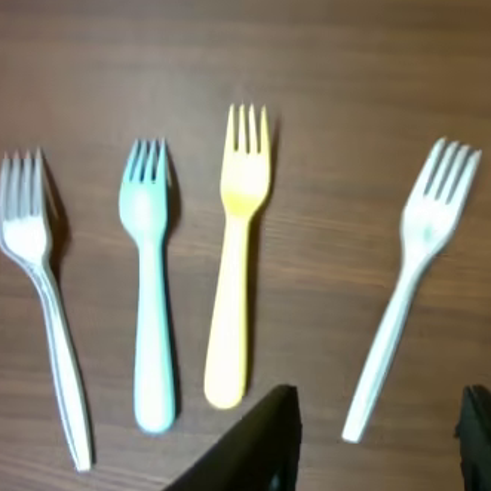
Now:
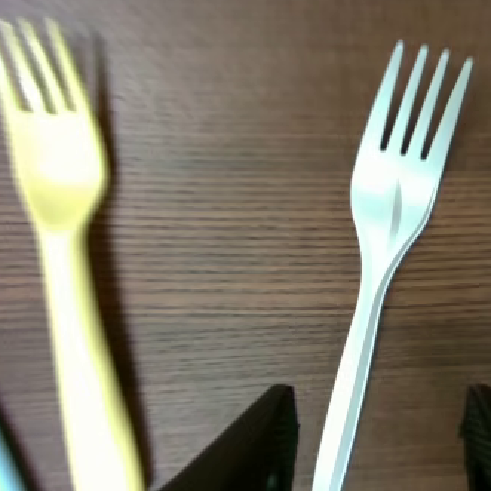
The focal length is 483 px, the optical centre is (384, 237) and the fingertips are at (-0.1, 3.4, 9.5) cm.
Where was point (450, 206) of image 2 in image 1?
[461, 234]
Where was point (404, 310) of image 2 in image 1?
[426, 297]
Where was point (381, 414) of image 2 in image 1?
[403, 370]
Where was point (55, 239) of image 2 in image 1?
[236, 222]
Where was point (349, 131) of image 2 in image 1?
[407, 182]
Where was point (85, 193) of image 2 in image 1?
[256, 200]
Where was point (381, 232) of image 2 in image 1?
[417, 244]
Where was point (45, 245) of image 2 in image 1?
[227, 227]
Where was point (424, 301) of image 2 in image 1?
[440, 293]
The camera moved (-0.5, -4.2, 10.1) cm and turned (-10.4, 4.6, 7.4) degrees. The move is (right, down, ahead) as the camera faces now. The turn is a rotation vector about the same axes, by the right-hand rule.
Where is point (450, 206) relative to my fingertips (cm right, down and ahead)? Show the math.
Same point in image 1: (461, 234)
Lens distortion: small
Without the rotation = (461, 234) rotated by (10.4, -4.6, -7.4) degrees = (416, 138)
Disparity in y = 138 − 206 = -68 px
Pixels from centre = 138 − 237 = -99 px
Depth = (focal length × move down − pixels from centre × move ahead) / disparity = (483 × (-4.2) − (-99) × 10.1) / (-68) = (-2028.6 − (-999.9)) / (-68) = -1028.7 / (-68) = 15.1 cm
Right of the camera = (x − centre x) × depth / focal length = (450 − 384) × 15.1 / 483 = 2.1 cm
Down from the camera = (y − centre y) × depth / focal length = (206 − 237) × 15.1 / 483 = -1.0 cm
Offset = (right, down, depth) − fingertips = (2.1, -1.0, 15.1) − (-0.1, 3.4, 9.5) = (2.2, -4.4, 5.6) cm
Between the fingers? no
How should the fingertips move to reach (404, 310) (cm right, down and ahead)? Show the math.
Same point in image 1: (426, 297)
Lens distortion: small
Without the rotation = (426, 297) rotated by (10.4, -4.6, -7.4) degrees = (389, 206)
Disparity in y = 206 − 310 = -104 px
Pixels from centre = 206 − 237 = -31 px
Depth = (focal length × move down − pixels from centre × move ahead) / disparity = (483 × (-4.2) − (-31) × 10.1) / (-104) = (-2028.6 − (-313.1)) / (-104) = -1715.5 / (-104) = 16.5 cm
Right of the camera = (x − centre x) × depth / focal length = (404 − 384) × 16.5 / 483 = 0.7 cm
Down from the camera = (y − centre y) × depth / focal length = (310 − 237) × 16.5 / 483 = 2.5 cm
Offset = (right, down, depth) − fingertips = (0.7, 2.5, 16.5) − (-0.1, 3.4, 9.5) = (0.8, -0.9, 7.0) cm
Between the fingers? no
